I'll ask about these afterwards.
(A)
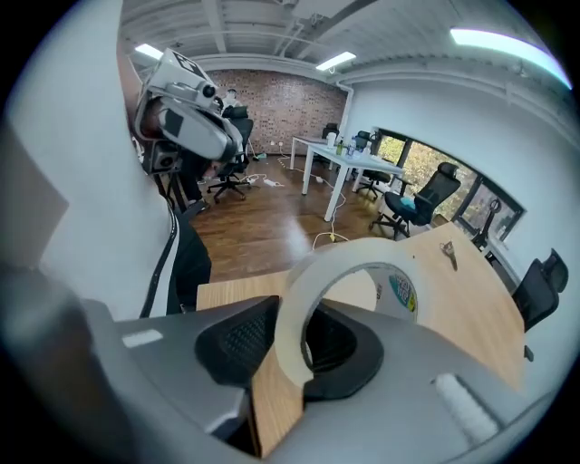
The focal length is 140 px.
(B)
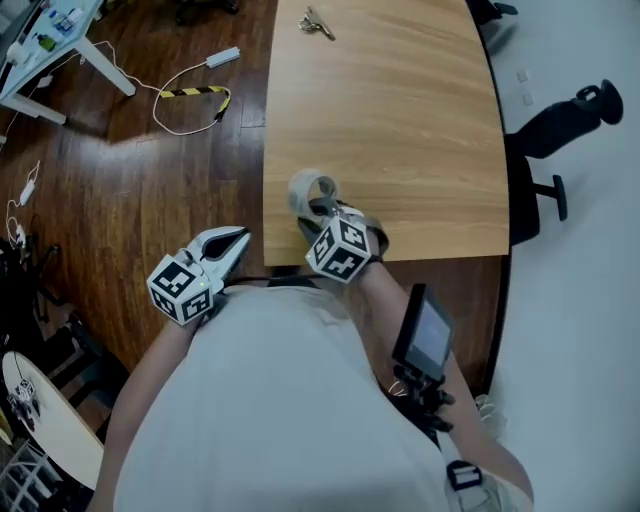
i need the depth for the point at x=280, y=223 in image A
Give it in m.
1.47 m
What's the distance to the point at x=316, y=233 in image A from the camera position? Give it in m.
1.43 m
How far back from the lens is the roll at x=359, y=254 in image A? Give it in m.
0.08 m
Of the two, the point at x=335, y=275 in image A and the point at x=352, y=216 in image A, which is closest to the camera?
the point at x=335, y=275 in image A
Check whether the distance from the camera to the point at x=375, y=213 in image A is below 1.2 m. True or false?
false
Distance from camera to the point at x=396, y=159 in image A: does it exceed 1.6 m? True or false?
true
